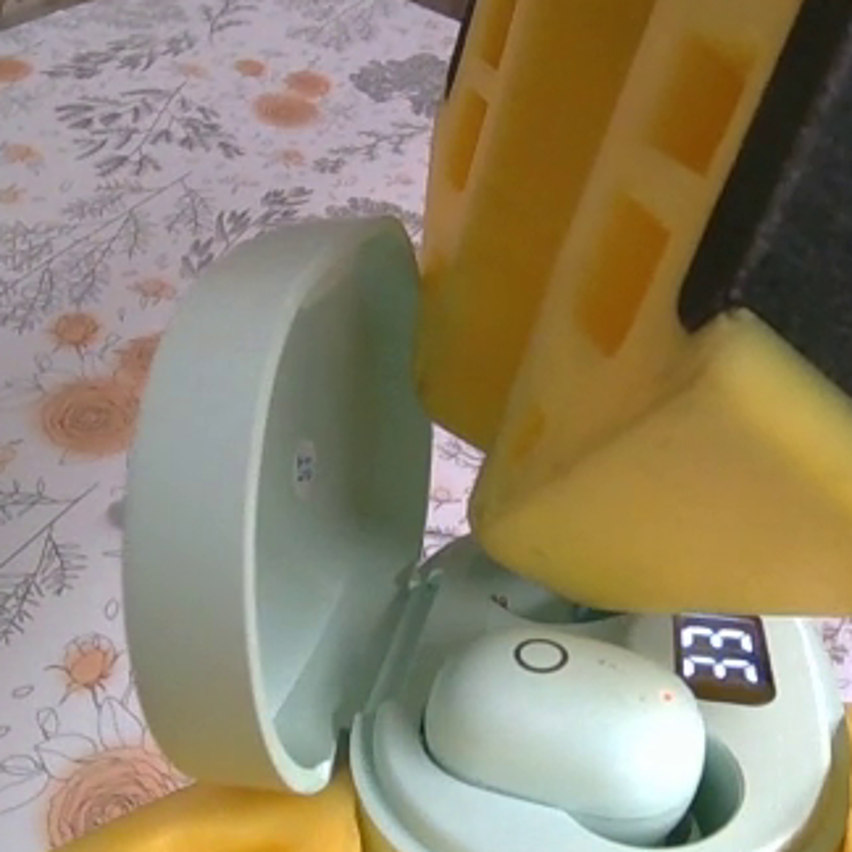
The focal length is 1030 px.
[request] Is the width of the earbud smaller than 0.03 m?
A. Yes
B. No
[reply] A
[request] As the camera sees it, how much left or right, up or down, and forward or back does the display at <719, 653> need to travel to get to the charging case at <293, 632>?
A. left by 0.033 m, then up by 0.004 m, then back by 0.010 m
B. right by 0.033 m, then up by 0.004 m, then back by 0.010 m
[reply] A
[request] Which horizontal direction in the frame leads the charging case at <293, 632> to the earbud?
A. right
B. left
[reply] A
